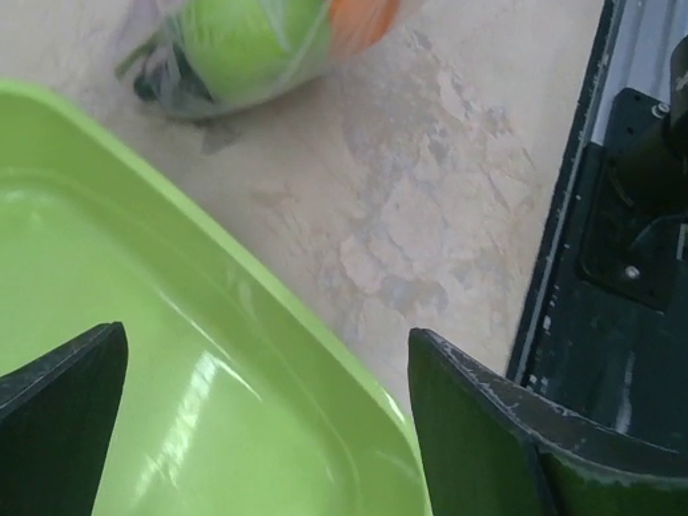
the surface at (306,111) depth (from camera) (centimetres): 44
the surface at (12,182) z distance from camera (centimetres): 35
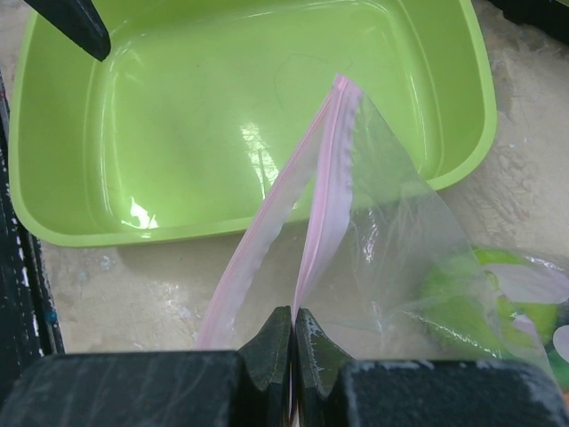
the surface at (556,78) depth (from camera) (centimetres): 34
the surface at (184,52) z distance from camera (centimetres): 40
